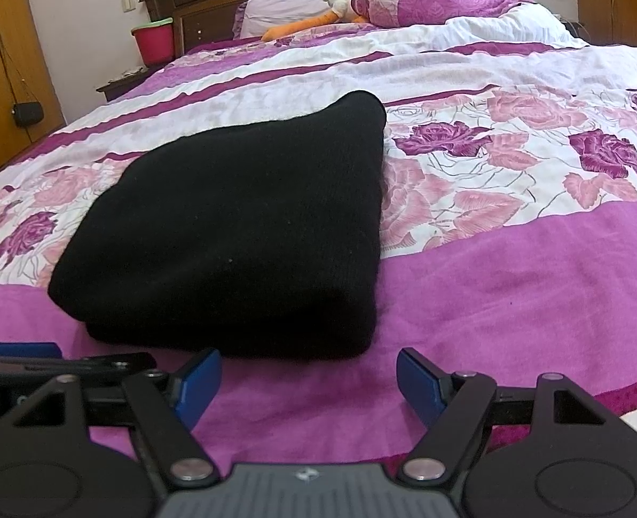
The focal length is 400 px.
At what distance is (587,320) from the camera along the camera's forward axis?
0.505 feet

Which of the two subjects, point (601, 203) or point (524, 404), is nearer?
point (524, 404)

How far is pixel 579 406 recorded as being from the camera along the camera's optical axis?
0.227ft

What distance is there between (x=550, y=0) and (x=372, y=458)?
8.728 ft

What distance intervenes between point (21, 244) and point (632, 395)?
0.487m

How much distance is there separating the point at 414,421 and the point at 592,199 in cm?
19.6

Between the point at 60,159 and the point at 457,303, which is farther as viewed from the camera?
the point at 60,159

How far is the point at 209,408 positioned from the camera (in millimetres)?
176

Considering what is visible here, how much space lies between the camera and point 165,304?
0.178 m

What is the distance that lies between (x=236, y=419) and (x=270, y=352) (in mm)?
37

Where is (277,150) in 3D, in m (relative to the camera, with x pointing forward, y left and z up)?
(0.241, 0.025, 0.067)

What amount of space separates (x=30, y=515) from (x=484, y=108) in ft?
1.482

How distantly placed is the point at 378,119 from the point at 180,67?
152.2cm

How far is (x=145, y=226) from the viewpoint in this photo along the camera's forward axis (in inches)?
8.13

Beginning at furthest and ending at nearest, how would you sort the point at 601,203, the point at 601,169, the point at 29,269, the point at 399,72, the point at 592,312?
1. the point at 399,72
2. the point at 29,269
3. the point at 601,169
4. the point at 601,203
5. the point at 592,312

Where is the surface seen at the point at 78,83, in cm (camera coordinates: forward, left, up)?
(218.5, 164.9, 121.6)

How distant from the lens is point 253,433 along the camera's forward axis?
0.161 m

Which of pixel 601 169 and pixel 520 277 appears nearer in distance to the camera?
pixel 520 277

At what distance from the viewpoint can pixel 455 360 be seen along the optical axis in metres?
0.166

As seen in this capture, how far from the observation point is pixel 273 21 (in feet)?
5.710

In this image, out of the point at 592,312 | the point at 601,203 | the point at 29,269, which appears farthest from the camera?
the point at 29,269

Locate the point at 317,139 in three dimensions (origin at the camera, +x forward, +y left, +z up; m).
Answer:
(0.243, 0.000, 0.075)

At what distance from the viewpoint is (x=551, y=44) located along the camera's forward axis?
711 mm
